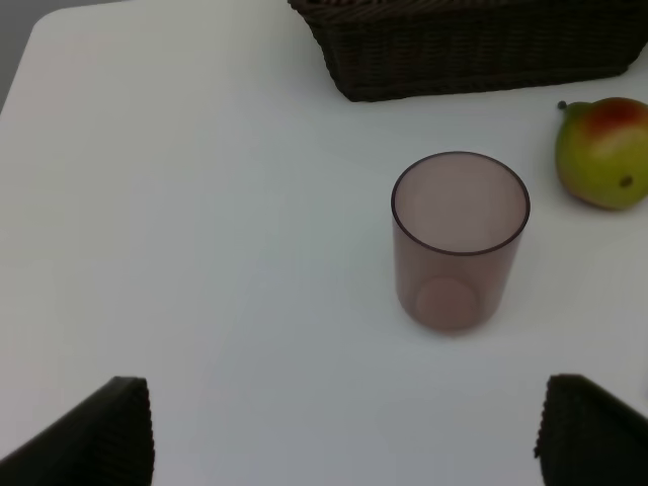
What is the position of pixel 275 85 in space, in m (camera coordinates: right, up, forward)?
(-0.043, 0.130, 0.497)

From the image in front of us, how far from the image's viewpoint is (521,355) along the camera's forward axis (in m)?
0.34

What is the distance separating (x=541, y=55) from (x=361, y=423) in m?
0.27

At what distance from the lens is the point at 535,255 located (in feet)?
1.24

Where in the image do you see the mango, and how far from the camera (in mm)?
[604,152], 354 mm

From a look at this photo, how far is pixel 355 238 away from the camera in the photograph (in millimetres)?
401

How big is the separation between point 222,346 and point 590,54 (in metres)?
0.31

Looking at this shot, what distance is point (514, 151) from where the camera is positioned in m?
0.43

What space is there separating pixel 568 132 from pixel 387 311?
156mm

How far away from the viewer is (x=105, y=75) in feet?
1.69

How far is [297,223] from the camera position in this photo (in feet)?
1.36

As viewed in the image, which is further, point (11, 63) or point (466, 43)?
point (11, 63)

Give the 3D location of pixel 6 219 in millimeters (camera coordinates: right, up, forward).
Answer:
(-224, 19, 430)

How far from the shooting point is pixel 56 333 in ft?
1.24

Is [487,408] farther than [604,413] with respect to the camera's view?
Yes

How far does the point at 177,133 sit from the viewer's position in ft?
1.55

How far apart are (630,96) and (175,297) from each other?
34.6cm

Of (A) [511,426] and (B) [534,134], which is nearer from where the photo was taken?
(A) [511,426]

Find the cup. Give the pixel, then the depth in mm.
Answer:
(461, 244), 340 mm
